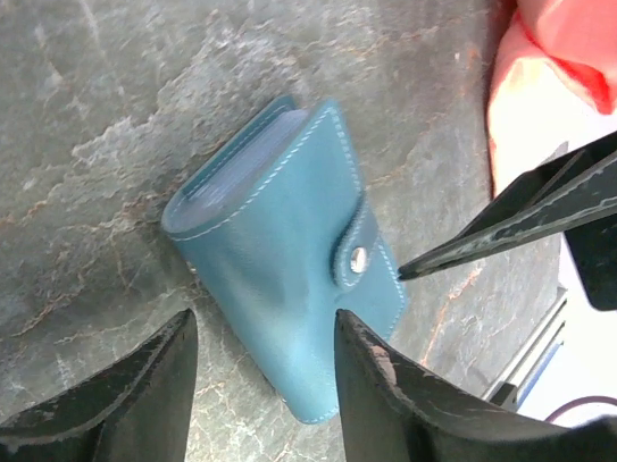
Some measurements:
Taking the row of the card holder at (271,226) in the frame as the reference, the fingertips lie below it.
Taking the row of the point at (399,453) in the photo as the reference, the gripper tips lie above it.
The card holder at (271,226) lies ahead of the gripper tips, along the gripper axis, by 0.02 m.
